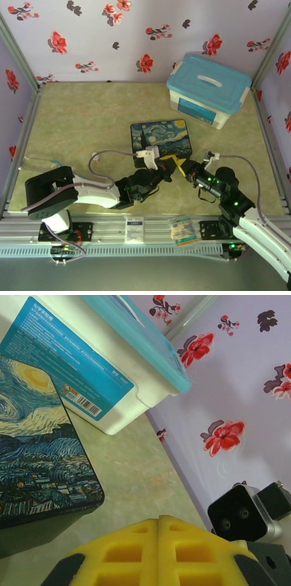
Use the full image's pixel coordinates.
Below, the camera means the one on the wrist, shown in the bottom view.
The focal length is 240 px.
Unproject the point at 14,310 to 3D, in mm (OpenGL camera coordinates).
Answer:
(-173, 172, -321)

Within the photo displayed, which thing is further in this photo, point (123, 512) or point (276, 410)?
point (276, 410)

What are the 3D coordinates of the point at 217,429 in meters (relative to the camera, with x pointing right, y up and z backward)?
(0.192, 0.028, -0.623)

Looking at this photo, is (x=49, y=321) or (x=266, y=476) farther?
(x=266, y=476)

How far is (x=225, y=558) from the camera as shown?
6.1cm

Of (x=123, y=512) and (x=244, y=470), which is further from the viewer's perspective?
(x=244, y=470)

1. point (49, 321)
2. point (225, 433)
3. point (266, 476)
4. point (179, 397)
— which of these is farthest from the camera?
point (179, 397)

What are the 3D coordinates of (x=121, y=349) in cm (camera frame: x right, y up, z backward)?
(-3.5, 13.1, -34.4)

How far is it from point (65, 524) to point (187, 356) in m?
0.62

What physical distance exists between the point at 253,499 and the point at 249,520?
1.5cm

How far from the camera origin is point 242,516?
0.17 metres

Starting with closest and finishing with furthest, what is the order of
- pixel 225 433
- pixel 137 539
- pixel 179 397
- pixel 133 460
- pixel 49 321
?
1. pixel 137 539
2. pixel 49 321
3. pixel 133 460
4. pixel 225 433
5. pixel 179 397

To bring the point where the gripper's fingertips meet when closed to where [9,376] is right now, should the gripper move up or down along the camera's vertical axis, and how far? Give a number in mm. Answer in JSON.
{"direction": "up", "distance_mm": 92}

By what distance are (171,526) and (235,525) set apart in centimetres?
11.5

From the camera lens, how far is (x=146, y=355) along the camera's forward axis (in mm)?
341

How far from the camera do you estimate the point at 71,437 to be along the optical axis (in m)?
0.24

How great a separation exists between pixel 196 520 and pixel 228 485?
137 mm

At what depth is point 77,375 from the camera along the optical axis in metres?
0.38

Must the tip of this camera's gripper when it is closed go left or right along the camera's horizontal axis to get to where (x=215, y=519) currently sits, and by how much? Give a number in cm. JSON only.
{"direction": "right", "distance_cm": 5.2}

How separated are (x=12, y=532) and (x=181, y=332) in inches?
28.23

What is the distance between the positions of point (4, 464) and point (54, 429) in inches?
2.67

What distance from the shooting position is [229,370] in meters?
0.63

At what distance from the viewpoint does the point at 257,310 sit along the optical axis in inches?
23.79

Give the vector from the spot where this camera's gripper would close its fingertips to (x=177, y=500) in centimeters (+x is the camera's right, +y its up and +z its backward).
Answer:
(6.6, -9.9, -41.8)

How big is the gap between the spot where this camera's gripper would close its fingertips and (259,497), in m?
0.12

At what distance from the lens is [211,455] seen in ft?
2.04

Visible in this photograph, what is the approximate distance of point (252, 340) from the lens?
1.976ft
